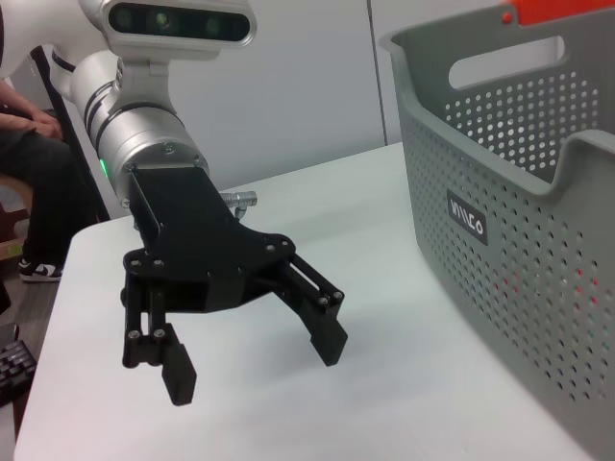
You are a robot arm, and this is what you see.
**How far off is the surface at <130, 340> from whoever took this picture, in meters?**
0.267m.

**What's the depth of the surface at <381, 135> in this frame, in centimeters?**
79.1cm.

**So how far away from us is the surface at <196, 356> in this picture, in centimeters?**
46.5cm.

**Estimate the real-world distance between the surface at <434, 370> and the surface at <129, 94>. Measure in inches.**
10.7in.

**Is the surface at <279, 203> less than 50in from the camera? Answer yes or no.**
Yes.

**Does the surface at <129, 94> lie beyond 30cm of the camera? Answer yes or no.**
Yes.

